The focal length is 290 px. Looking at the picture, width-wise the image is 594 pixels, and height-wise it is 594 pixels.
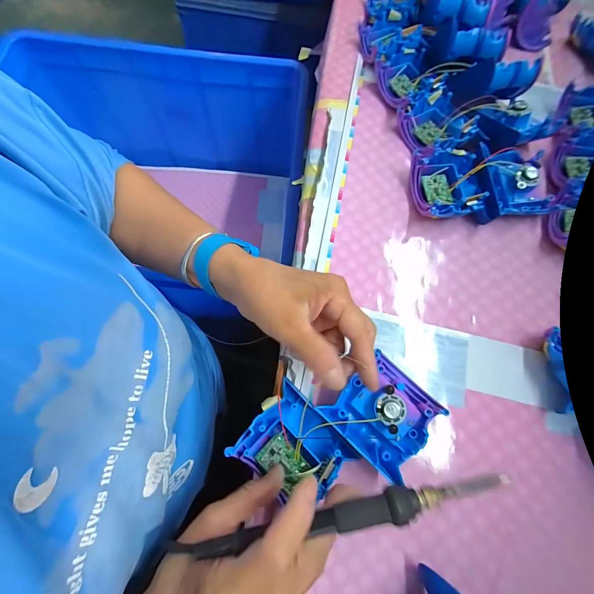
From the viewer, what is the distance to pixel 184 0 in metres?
1.08

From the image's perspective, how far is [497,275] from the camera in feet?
1.11

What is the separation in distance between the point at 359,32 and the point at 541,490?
60.5 centimetres

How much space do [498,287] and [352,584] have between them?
1.065 ft

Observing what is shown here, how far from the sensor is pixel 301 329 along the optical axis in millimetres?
219

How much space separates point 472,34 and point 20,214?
501mm

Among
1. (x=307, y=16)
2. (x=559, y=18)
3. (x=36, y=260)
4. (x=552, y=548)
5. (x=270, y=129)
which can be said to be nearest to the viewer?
(x=36, y=260)

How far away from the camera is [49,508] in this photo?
0.548 ft

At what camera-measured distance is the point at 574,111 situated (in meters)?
0.39

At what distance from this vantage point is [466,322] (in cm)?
31.9

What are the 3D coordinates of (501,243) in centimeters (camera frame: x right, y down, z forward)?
(24.3, -6.3, 35.1)

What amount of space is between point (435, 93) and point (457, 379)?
35.2cm

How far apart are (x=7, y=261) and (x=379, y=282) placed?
299 mm

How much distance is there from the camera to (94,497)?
0.622 ft

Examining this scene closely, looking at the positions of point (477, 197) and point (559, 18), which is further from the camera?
point (559, 18)

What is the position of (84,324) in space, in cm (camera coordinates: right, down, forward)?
(-13.1, 1.7, 18.2)

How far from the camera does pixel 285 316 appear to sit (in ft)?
0.72

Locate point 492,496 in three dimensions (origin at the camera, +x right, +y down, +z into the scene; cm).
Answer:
(18.0, 18.3, 27.1)

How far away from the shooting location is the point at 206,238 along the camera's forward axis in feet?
0.89

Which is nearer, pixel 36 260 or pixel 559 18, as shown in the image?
pixel 36 260

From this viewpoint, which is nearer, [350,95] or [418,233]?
[418,233]

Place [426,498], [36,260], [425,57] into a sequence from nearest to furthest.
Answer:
[36,260] < [426,498] < [425,57]

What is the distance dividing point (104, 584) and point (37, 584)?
0.204ft
